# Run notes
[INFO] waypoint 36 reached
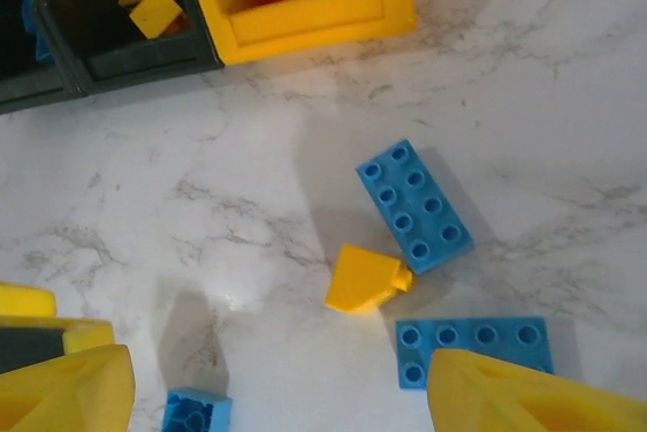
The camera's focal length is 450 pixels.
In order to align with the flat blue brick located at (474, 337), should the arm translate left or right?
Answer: right
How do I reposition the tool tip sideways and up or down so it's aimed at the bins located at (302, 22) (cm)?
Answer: right: 1.1 centimeters; up: 5.4 centimeters
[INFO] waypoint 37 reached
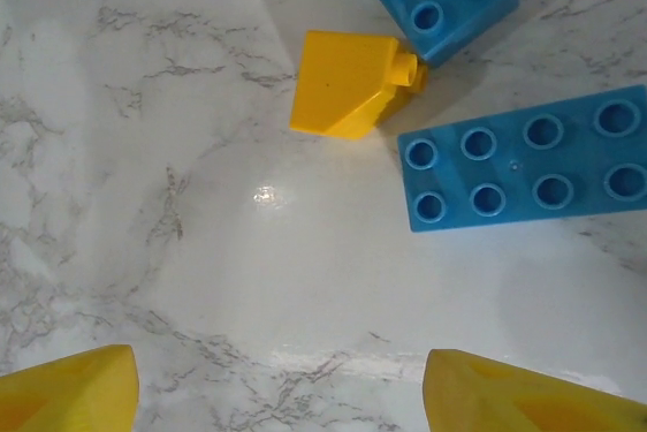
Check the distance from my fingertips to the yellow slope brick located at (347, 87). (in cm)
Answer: approximately 8.4 centimeters
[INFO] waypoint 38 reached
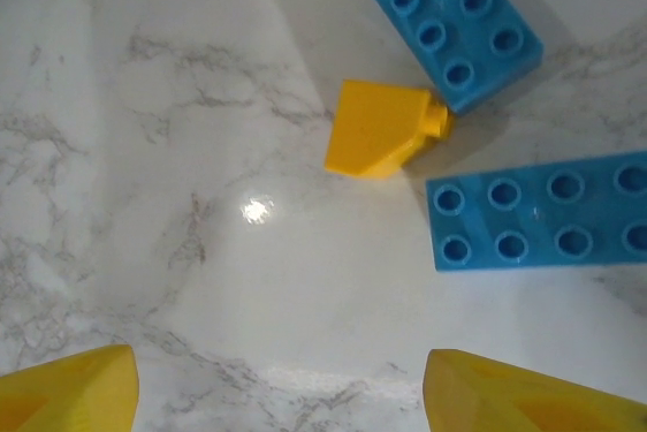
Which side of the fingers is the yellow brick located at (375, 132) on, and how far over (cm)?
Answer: right: 3.0 centimeters
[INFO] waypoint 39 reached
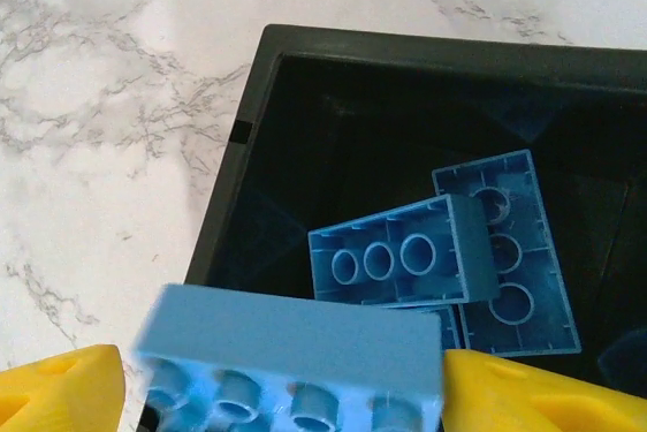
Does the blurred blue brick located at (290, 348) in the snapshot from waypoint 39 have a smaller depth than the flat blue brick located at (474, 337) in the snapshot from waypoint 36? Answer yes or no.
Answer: yes
